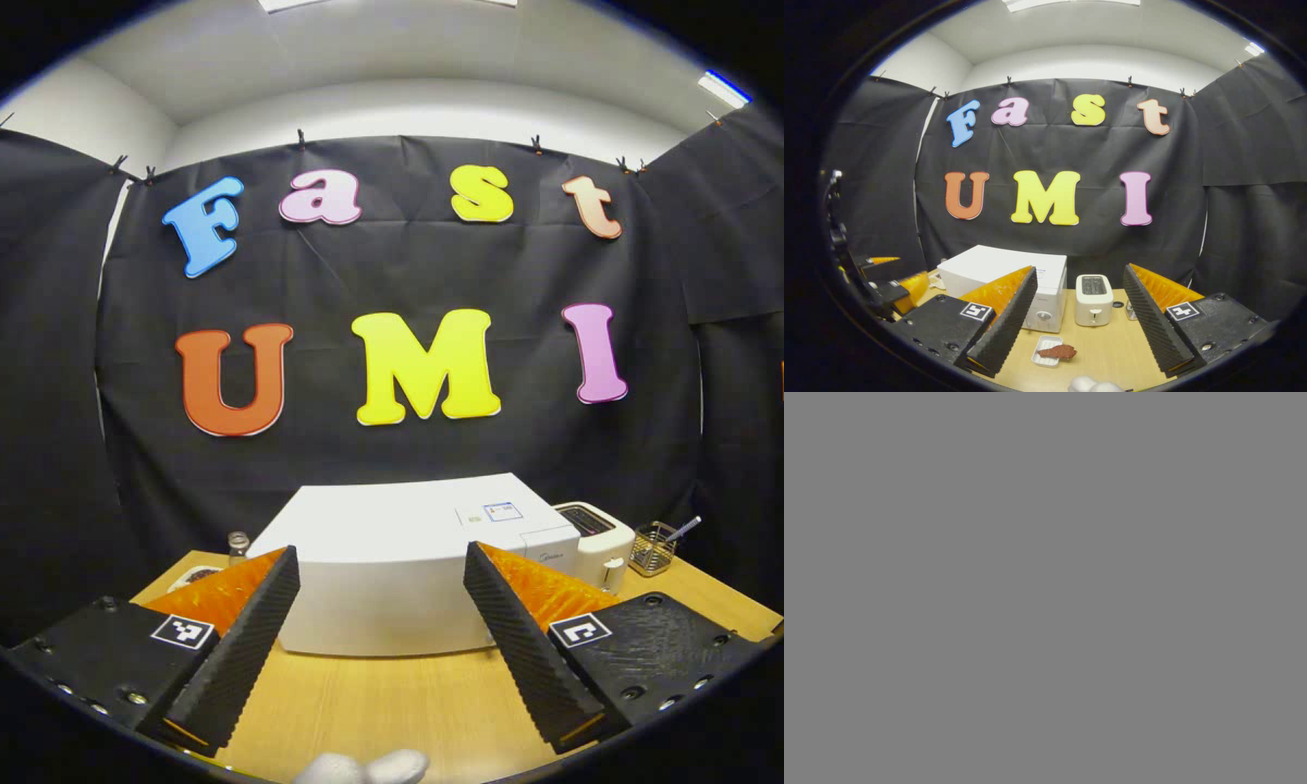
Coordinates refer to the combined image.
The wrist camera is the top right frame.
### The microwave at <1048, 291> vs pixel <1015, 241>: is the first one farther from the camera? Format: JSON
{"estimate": false}

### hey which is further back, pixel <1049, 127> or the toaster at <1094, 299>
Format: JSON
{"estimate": "pixel <1049, 127>"}

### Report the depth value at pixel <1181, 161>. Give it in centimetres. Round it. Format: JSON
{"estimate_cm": 72}

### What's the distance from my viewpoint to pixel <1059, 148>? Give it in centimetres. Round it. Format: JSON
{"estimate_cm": 89}

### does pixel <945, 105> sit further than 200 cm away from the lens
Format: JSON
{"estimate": false}

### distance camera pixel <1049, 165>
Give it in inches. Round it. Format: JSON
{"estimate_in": 36}

